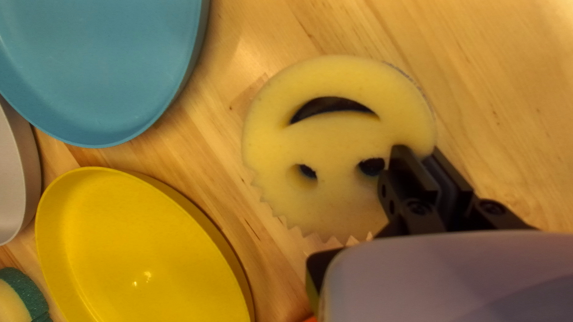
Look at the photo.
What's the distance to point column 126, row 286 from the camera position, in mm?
Approx. 325 mm.
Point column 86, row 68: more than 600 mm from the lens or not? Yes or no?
No.
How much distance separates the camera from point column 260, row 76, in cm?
Approx. 20.5 cm.
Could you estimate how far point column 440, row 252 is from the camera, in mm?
Approx. 73 mm.
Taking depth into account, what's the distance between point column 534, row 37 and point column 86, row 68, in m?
Approx. 0.296 m.
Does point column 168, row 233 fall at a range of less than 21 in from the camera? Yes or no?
Yes.
